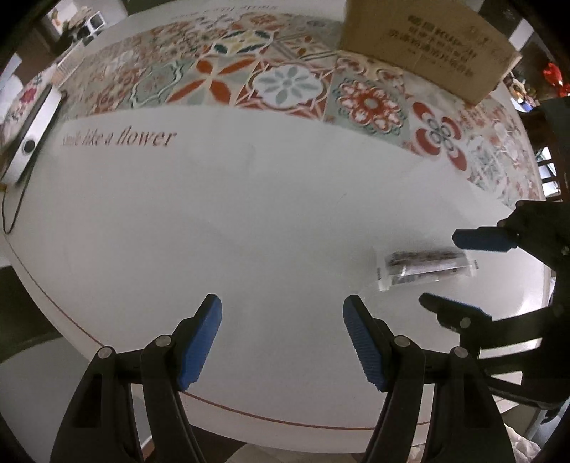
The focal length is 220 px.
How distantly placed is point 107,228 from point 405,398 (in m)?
0.246

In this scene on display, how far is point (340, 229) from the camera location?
16.1 centimetres

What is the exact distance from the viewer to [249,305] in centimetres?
15.3

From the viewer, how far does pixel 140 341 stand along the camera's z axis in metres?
0.146

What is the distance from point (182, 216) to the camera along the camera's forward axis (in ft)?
0.537

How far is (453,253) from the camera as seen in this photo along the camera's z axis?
0.495 ft

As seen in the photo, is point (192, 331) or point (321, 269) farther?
point (321, 269)

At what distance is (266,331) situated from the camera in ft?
0.490

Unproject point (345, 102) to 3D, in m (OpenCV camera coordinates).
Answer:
(0.063, -0.142, 0.183)

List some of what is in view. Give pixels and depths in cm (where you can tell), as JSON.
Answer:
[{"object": "cardboard box", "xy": [427, 42]}, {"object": "snack bar", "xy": [423, 265], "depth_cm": 14.3}]

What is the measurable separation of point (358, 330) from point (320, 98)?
0.207 metres

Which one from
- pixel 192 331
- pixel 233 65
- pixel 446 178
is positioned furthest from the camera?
pixel 233 65

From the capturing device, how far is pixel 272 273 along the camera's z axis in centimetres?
15.6

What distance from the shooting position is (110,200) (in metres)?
0.168

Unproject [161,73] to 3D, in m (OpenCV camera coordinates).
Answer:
(-0.166, -0.233, 0.199)

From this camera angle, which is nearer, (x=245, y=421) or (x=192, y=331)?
(x=192, y=331)

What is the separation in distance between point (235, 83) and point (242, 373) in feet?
0.910

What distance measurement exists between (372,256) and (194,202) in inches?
5.76
